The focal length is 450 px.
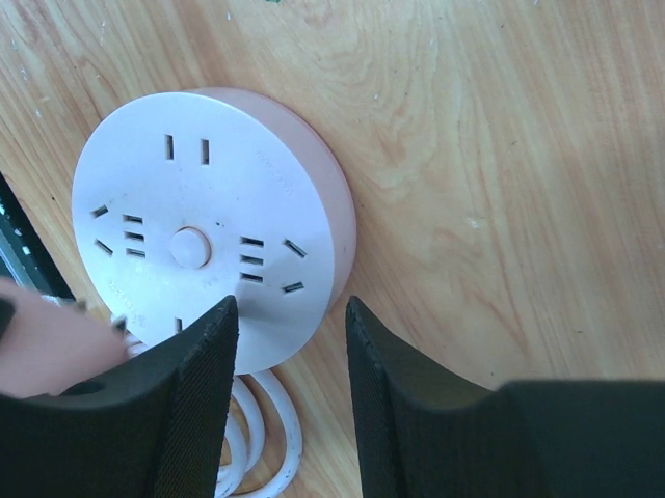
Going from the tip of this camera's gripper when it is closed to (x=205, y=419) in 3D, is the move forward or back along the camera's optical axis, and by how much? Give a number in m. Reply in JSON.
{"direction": "back", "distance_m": 0.055}

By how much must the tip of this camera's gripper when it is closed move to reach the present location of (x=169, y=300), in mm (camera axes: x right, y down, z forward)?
(-45, 0, 9)

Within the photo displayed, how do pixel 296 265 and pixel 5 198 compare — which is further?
pixel 5 198

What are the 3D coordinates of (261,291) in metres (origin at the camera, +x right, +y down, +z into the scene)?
(-0.024, 0.014, 0.146)

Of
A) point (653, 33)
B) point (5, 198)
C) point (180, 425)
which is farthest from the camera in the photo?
point (5, 198)

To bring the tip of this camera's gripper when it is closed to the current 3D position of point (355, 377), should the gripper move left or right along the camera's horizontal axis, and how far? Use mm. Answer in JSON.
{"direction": "right", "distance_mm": 19}

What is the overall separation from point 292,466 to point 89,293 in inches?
4.98

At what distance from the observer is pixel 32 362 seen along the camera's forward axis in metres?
0.077

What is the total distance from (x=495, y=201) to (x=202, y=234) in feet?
0.311

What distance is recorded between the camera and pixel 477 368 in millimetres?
167

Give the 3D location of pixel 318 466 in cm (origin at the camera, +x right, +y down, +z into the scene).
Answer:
(-0.7, 10.1, 20.7)

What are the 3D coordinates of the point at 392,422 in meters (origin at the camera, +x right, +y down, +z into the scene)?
(0.008, 0.024, 0.061)

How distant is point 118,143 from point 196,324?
71mm

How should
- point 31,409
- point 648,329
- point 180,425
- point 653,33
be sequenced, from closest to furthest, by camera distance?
point 31,409 < point 180,425 < point 653,33 < point 648,329

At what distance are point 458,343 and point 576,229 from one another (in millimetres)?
56

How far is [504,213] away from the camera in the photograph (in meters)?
0.145

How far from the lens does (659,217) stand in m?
0.134

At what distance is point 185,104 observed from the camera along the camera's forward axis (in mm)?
130

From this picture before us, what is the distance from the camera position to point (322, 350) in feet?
0.601

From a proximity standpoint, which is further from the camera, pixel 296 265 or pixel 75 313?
pixel 296 265

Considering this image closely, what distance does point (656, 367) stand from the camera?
0.150m

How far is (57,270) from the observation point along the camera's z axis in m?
0.212

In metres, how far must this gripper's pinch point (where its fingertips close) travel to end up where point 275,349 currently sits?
0.017

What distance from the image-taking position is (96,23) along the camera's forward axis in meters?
0.160

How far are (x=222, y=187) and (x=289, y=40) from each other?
5.3 centimetres

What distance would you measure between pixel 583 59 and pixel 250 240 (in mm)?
109

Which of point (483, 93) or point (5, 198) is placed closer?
point (483, 93)
